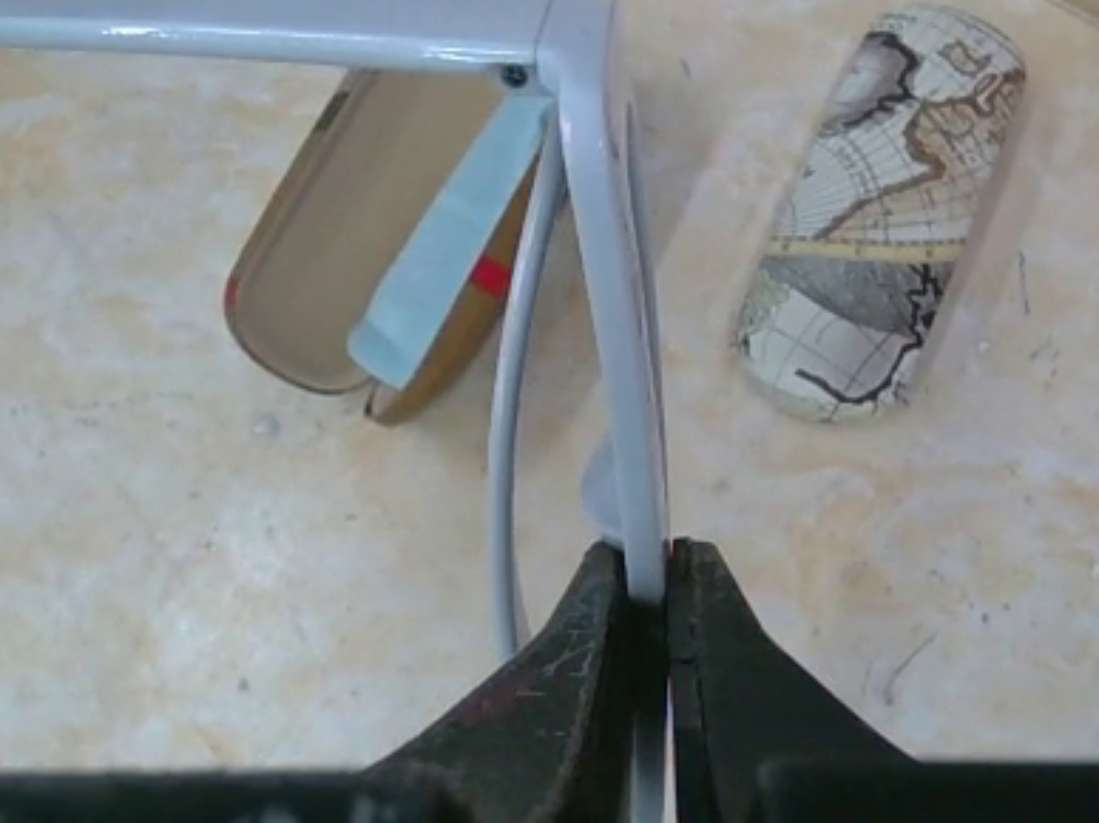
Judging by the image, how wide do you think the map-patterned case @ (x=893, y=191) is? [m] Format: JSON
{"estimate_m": 0.06}
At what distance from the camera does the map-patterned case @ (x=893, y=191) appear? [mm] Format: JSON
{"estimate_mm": 363}
